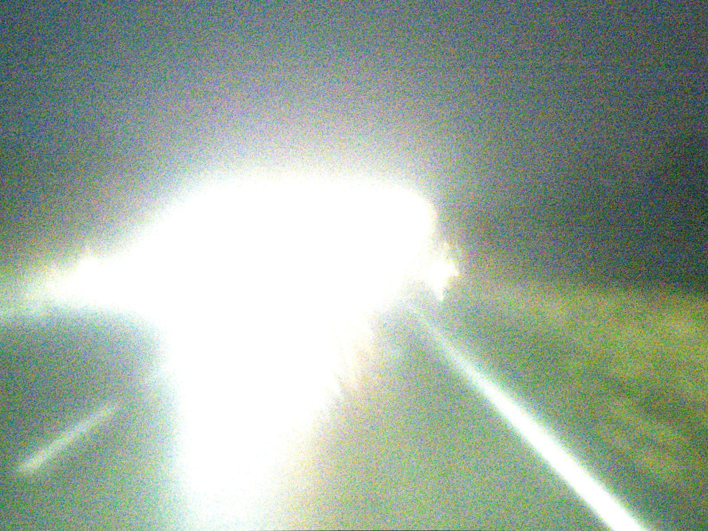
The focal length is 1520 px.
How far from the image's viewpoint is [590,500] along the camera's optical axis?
30.4 ft

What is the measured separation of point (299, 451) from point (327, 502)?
2223 mm

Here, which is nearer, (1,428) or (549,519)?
(549,519)

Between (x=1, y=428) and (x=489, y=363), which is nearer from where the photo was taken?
(x=1, y=428)

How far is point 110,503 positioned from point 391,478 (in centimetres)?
187

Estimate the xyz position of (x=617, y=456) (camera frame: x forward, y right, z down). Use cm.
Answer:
(1045, 181, 131)

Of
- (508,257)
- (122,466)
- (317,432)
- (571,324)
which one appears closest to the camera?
(122,466)

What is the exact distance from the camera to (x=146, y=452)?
10.8 m

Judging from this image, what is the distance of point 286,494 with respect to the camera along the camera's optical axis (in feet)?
30.6

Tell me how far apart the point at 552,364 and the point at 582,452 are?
969 centimetres

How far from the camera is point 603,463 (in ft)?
33.4

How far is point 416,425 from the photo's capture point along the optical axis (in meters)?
12.5

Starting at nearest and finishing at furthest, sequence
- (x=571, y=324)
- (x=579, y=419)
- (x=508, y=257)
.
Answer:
(x=579, y=419) → (x=571, y=324) → (x=508, y=257)

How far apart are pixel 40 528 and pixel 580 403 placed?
7.39 meters

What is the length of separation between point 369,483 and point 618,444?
2823 mm

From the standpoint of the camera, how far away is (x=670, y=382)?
18.2 m

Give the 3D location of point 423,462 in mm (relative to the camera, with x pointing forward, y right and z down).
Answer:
(10470, 478, 1348)

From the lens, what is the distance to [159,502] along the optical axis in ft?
28.9

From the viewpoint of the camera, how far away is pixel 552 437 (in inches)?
467

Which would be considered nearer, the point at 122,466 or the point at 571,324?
the point at 122,466

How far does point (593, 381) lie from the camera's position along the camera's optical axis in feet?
55.4

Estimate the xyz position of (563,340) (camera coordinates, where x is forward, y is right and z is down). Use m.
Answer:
(25.30, 3.51, 1.24)

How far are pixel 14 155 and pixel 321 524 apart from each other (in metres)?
39.9
